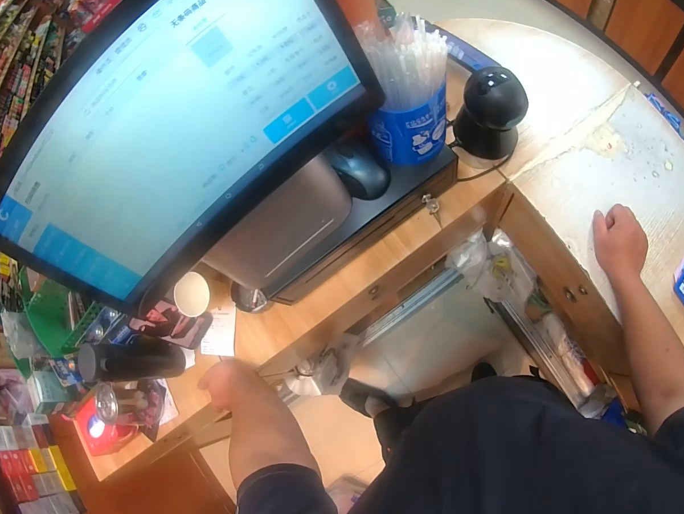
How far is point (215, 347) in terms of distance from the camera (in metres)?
0.602

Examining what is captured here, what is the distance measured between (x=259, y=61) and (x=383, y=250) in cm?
37.2

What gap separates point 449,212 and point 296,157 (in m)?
0.306

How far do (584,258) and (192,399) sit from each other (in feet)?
2.455

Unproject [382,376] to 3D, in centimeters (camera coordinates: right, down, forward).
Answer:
(16.0, 48.0, 134.2)

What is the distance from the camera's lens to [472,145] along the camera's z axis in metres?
0.500

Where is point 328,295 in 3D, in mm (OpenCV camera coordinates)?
(-21, 62, 564)

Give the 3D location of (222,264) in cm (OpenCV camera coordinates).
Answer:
(-15.5, 0.9, 43.4)

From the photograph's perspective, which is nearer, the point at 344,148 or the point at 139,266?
the point at 139,266

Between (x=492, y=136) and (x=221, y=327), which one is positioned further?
(x=221, y=327)

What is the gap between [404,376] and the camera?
4.377 feet

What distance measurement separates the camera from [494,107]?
1.379 ft

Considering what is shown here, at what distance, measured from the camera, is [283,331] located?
22.63 inches

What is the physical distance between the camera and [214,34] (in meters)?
0.220

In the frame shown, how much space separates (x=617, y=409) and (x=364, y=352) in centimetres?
95.4

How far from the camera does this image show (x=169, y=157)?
0.266 metres

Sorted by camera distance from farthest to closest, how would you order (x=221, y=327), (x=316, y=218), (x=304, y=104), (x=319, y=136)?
(x=221, y=327) > (x=316, y=218) > (x=319, y=136) > (x=304, y=104)

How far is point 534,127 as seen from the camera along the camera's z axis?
1.788ft

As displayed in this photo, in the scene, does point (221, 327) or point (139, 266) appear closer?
point (139, 266)

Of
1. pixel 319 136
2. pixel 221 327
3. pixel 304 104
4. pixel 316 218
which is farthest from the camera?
pixel 221 327

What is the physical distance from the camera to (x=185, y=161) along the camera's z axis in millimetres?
276

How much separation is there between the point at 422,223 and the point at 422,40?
305 millimetres

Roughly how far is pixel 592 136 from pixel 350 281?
1.746ft
